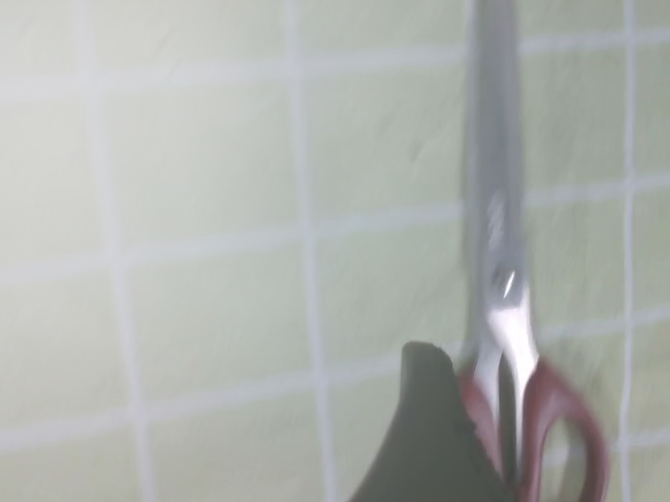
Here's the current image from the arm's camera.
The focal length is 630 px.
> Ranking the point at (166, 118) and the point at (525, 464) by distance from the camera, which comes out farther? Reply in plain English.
It's the point at (525, 464).
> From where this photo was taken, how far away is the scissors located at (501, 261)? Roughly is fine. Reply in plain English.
Its depth is about 0.18 meters.
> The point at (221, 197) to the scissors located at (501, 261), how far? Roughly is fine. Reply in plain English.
I'd say 0.08 meters.
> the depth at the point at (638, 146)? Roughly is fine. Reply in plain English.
0.18 meters, roughly.
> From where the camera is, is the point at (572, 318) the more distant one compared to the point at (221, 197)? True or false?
true
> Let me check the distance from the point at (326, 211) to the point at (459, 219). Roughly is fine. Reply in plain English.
My estimate is 0.04 meters.
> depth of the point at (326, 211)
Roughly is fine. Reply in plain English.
Approximately 0.16 meters.
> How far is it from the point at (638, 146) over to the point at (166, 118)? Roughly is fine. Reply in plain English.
Approximately 0.13 meters.
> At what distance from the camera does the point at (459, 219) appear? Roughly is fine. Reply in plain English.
Estimated at 0.17 meters.
